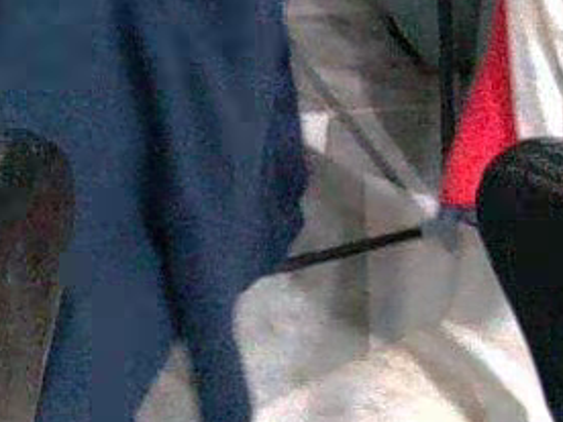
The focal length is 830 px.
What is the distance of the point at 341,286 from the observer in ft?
3.44

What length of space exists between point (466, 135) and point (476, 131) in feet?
0.04

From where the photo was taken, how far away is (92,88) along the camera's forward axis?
26.9cm

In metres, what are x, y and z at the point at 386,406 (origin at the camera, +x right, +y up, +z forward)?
(0.112, -0.210, 0.936)

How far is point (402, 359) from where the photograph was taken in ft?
3.22

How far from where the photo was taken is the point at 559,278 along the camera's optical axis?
0.281 feet

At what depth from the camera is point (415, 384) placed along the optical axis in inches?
37.74

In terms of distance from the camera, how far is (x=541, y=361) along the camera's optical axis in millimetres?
91

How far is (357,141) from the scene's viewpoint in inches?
47.48

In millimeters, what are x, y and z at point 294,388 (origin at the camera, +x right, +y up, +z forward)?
(13, -193, 942)

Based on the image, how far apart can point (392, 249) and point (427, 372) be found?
0.591 ft

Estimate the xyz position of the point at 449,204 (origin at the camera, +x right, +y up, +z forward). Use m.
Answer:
(0.143, 0.006, 0.724)

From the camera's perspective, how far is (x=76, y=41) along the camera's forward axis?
0.26 meters

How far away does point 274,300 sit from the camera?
1025 mm
